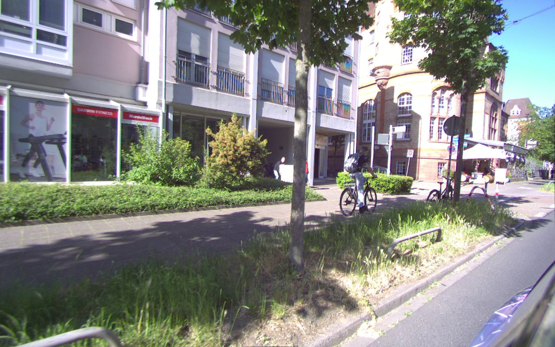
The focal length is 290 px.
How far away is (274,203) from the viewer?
8508 mm

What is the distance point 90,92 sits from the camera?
1035cm

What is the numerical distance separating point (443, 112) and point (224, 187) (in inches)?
1137

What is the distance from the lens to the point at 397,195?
42.0ft

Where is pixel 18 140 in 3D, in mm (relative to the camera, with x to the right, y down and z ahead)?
(-6984, -794, 7833)

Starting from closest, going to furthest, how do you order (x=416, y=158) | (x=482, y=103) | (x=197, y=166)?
(x=197, y=166)
(x=416, y=158)
(x=482, y=103)

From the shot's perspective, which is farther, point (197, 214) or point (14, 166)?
point (14, 166)

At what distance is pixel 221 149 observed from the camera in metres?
7.74

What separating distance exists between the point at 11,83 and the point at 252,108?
836 cm

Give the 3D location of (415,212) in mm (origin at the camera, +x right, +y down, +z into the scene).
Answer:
(3098, 888, 6265)

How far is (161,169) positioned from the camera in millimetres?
7993

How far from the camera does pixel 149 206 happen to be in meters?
6.24

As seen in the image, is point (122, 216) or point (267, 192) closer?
point (122, 216)

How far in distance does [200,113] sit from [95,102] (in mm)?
4186

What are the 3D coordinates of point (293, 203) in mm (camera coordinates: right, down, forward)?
(600, 977, 8829)

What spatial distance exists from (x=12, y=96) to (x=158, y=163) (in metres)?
4.15

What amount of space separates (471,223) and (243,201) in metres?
5.51

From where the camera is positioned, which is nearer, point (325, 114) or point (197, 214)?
point (197, 214)

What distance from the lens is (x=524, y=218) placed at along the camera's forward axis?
28.2 feet

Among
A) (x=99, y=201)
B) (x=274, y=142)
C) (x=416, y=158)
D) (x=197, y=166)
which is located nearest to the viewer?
(x=99, y=201)

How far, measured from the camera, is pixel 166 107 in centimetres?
1110

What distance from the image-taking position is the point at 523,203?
12358mm

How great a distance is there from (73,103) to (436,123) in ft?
101
